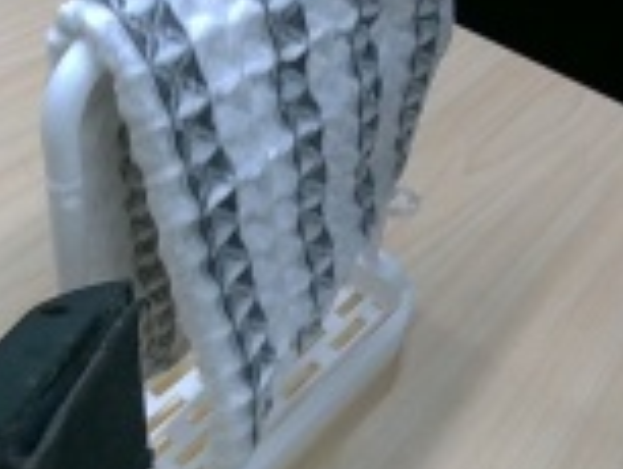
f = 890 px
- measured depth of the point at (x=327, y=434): 0.34 m.
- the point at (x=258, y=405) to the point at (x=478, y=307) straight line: 0.20 m.
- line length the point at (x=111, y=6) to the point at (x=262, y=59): 0.04 m.
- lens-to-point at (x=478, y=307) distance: 0.39 m.
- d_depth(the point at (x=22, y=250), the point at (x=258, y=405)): 0.18 m.
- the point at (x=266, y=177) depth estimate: 0.20 m.
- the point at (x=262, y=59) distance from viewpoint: 0.19 m.
